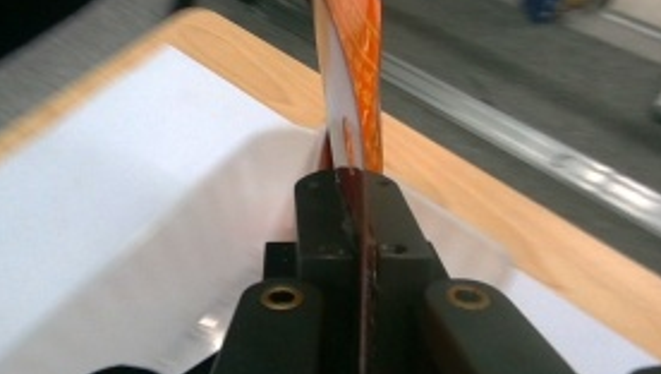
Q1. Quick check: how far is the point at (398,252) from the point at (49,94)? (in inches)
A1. The vector from the point at (398,252) to the point at (49,94) has a length of 52.2in.

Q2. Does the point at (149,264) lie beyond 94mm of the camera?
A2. yes

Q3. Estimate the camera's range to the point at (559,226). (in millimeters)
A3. Relative to the camera, the point at (559,226) sits at a depth of 351mm.

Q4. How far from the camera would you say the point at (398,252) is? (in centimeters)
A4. In camera coordinates, the point at (398,252) has a depth of 8.1cm.

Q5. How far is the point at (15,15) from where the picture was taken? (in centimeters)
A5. From the lens, the point at (15,15) is about 111.7cm away.

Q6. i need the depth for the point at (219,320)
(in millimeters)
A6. The point at (219,320) appears at a camera distance of 285mm.

